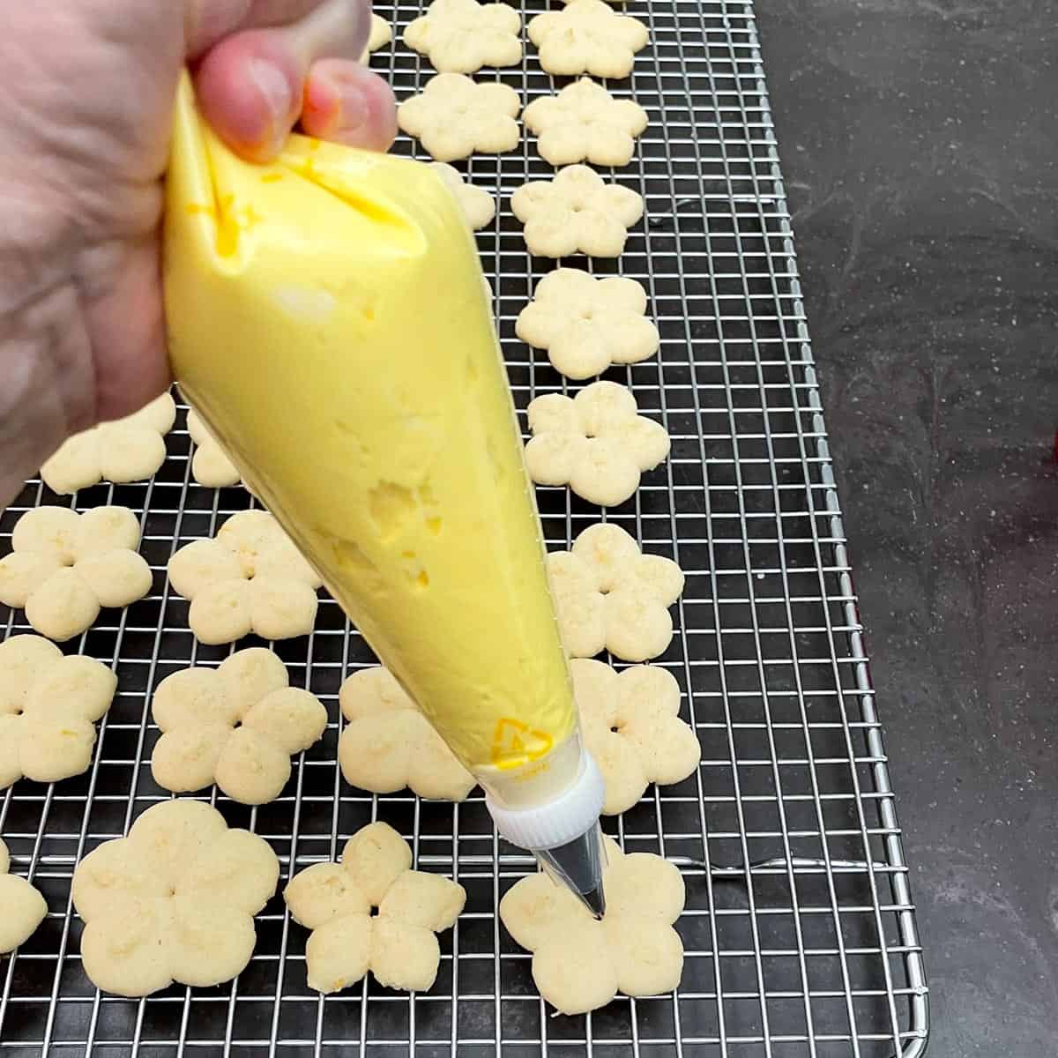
Q: Which has the larger distance to the camera, the five-petal cookie @ (173, 901) or pixel (933, 338)?
A: pixel (933, 338)
Q: please estimate depth for pixel (835, 357)
In millimeters, please.
A: 551
Q: depth from camera for the metal piping tip @ (578, 868)
In millimeters, please.
A: 371
Q: Which one is less deep in the scene, pixel (40, 824) or pixel (595, 413)?
A: pixel (40, 824)
Q: How far from the five-petal cookie @ (173, 901) is the metal piping tip @ (578, 868) in millimeters?
A: 113
Q: How far is pixel (835, 357) to pixel (40, 824) in millimeters?
A: 285
